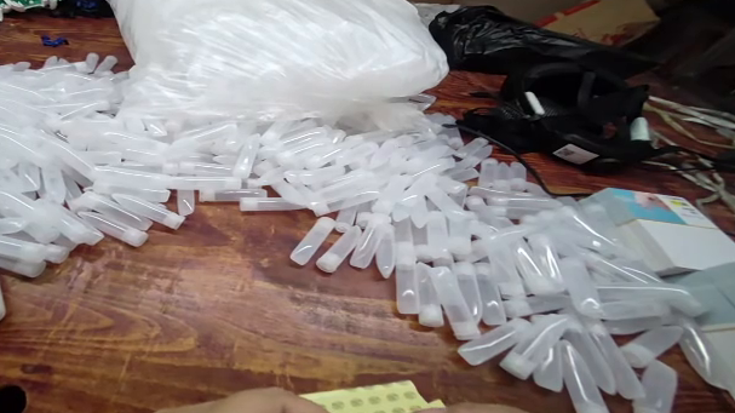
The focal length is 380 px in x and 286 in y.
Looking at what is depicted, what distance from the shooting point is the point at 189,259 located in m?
0.32

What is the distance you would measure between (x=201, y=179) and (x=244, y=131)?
0.09 metres

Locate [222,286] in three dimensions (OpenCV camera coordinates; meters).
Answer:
(-0.122, 0.091, 0.312)

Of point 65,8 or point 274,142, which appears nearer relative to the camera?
point 274,142

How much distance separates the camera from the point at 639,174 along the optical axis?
684mm

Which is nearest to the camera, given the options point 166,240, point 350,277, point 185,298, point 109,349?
point 109,349

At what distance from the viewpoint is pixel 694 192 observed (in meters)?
0.69

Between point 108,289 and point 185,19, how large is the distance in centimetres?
38.5

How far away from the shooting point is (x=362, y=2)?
446mm

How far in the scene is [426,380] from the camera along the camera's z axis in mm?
321

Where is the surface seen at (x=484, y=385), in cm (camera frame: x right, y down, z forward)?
(7.9, 17.5, 33.8)

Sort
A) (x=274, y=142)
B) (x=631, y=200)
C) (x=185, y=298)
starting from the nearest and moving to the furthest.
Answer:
(x=185, y=298) → (x=274, y=142) → (x=631, y=200)

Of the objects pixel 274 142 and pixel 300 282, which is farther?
pixel 274 142

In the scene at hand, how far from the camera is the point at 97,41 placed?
565 mm

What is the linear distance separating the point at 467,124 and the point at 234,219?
413mm

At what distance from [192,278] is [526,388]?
0.28 m

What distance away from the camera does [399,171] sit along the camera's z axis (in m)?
0.47

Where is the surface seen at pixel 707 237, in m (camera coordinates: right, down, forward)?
(0.320, 0.036, 0.509)

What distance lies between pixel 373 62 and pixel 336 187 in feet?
0.58

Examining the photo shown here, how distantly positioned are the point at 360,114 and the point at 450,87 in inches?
13.72

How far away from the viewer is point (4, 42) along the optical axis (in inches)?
19.04

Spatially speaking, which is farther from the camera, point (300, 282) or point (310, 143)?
point (310, 143)

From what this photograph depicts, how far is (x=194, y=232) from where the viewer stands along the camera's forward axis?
342 millimetres
